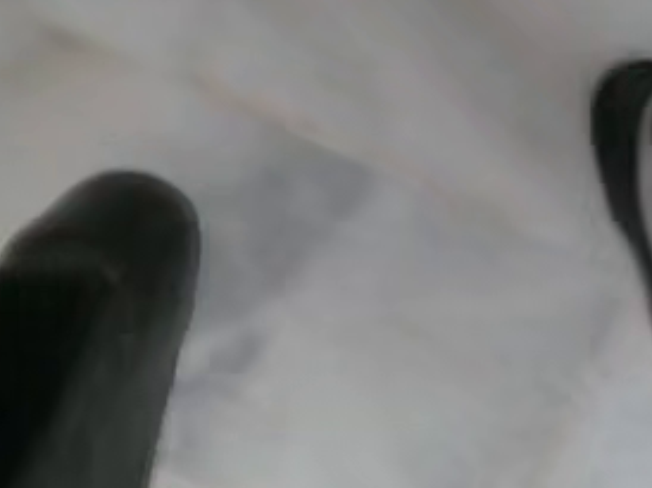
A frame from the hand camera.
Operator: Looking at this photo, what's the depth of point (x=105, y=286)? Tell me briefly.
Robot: The camera is separated from point (x=105, y=286) by 8.1 cm.
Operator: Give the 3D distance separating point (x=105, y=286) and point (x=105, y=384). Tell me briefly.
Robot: distance from point (x=105, y=286) to point (x=105, y=384) is roughly 0.9 cm
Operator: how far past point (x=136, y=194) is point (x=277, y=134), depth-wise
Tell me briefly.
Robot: The additional distance from the camera to point (x=277, y=134), beyond point (x=136, y=194), is 50.3 cm.
